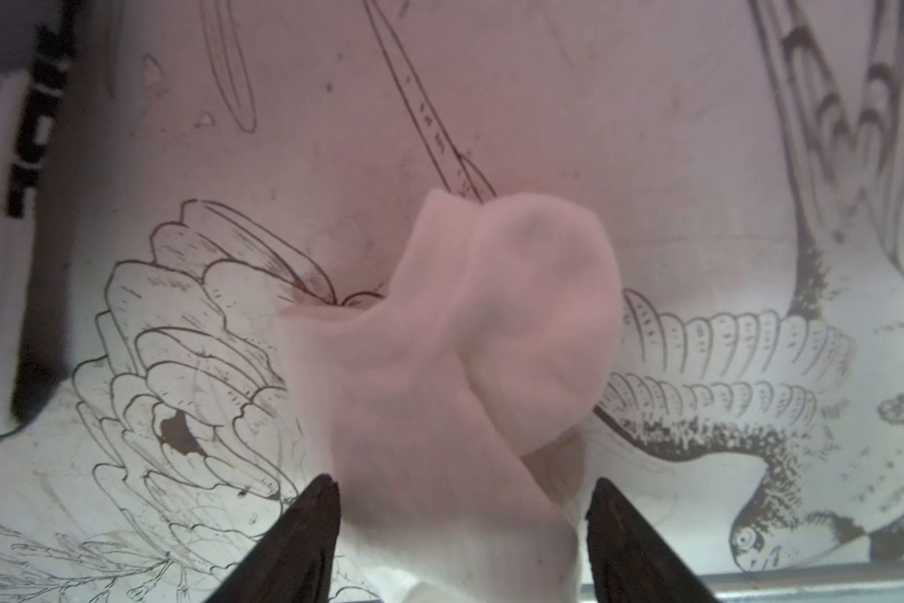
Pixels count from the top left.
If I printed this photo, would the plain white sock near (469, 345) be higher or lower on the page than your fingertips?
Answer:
higher
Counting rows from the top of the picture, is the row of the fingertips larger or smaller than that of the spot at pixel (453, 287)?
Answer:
larger
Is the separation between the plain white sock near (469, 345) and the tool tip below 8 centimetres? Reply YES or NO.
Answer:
YES
